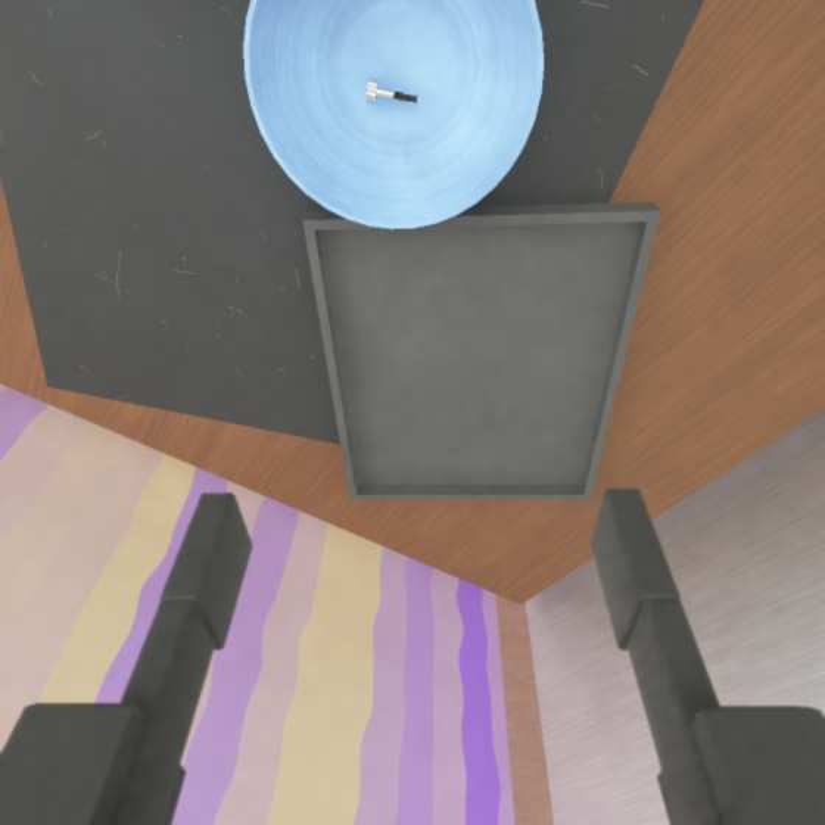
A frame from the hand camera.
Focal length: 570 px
| left/right shift for the bowl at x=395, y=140 | 0.020m left |
| jaw tips to the tray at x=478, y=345 forward along the approach axis | 0.345m |
| fingertip approach distance the bowl | 0.344m |
| fingertips to the bolt along approach axis | 0.334m |
| estimated depth of pixel x=709, y=267 | 0.458m |
| pixel x=757, y=183 axial distance ahead of gripper | 0.346m |
| side offset from the jaws to the bolt | 0.025m left |
| gripper lateral delta to the tray | 0.050m right |
